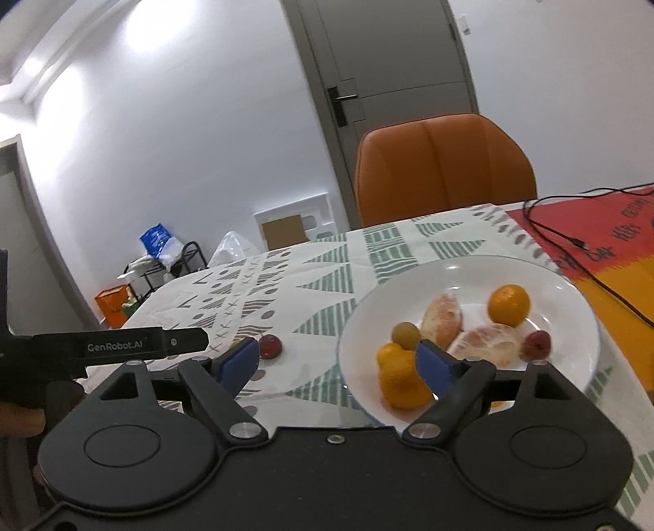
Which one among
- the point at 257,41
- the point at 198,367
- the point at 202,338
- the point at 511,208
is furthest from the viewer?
the point at 257,41

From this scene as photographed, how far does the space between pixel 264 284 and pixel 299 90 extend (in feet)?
4.659

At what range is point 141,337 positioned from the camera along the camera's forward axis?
15.9 cm

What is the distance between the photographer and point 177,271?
6.039 feet

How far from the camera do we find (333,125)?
1.534 meters

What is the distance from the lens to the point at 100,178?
168.9cm

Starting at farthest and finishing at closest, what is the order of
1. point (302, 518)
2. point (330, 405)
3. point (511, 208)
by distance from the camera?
point (511, 208) → point (330, 405) → point (302, 518)

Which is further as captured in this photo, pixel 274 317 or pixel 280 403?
pixel 274 317

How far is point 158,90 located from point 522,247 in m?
2.054

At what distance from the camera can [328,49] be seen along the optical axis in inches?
52.34

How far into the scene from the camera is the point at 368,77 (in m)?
1.396

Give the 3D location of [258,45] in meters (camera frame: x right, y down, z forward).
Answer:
(-0.436, -1.248, 1.320)

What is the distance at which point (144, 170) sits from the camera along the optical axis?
5.494 feet

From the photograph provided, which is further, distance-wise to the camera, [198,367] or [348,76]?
[348,76]

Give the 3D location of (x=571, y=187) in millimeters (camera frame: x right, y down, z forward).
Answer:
(849, -297, 832)

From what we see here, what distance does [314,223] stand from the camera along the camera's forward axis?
1774 millimetres

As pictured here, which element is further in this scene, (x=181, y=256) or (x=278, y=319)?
(x=181, y=256)

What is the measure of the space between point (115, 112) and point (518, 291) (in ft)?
7.730

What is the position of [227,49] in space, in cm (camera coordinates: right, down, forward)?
(-62.6, -126.3, 132.6)

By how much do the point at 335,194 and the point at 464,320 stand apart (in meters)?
1.535

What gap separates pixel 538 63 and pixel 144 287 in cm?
264.4

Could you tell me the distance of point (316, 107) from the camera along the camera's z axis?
1489mm

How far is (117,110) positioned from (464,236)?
7.350ft
